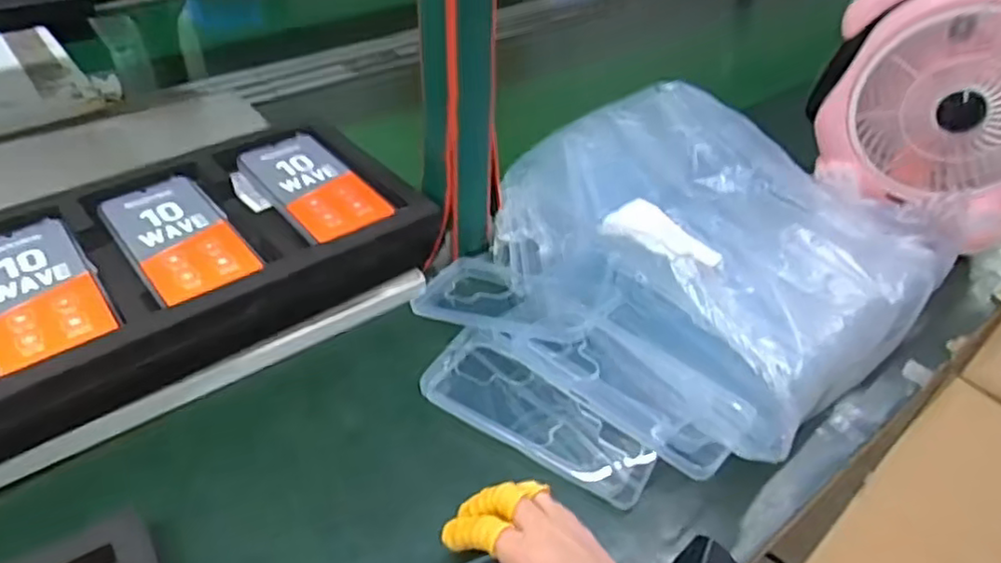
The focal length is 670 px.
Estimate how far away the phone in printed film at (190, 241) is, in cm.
54.2
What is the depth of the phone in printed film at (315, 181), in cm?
60.5
